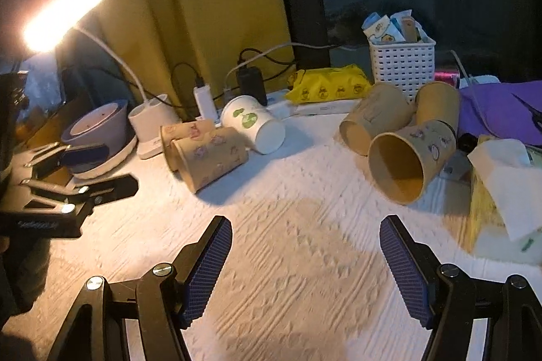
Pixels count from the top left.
**Question:** Would the NumPy slice img[:, :img.shape[1] // 2] include the white basket at (403, 65)?
**Answer:** No.

**Question:** If arms enter from the left and right edges of the photo and the nearer arm always does the grasp, should the right arm take the tissue box at (488, 239)?
**Answer:** Yes.

